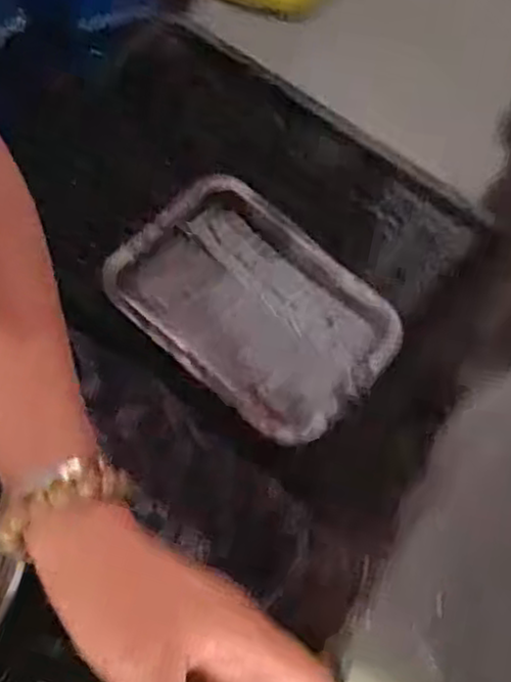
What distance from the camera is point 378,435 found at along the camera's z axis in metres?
0.705

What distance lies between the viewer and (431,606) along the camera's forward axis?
35.2 cm

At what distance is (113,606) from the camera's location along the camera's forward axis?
0.299 meters

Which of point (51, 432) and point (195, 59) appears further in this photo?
point (195, 59)

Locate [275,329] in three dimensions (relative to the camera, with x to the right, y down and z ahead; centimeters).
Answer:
(1.7, -0.8, 75.2)

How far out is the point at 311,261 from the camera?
0.774m

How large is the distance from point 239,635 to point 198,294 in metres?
0.494

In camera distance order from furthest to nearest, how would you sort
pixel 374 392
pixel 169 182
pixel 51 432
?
1. pixel 169 182
2. pixel 374 392
3. pixel 51 432

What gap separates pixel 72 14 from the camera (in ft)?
2.814

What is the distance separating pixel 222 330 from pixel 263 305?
0.048m

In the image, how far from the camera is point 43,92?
859mm

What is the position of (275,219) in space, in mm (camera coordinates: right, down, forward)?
(17, -120, 786)

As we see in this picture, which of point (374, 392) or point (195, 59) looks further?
point (195, 59)

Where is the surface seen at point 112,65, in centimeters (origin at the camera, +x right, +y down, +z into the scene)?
(-16.4, -30.6, 87.0)

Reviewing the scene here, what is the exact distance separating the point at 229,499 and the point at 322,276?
30.5 centimetres

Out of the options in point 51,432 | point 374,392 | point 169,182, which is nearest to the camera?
point 51,432

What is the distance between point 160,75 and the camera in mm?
873

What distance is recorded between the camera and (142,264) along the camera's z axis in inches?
30.16

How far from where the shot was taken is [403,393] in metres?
0.724

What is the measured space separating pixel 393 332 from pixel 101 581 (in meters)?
0.487

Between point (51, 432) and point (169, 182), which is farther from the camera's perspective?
point (169, 182)

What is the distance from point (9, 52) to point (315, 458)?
1.826 feet

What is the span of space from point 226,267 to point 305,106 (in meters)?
0.217
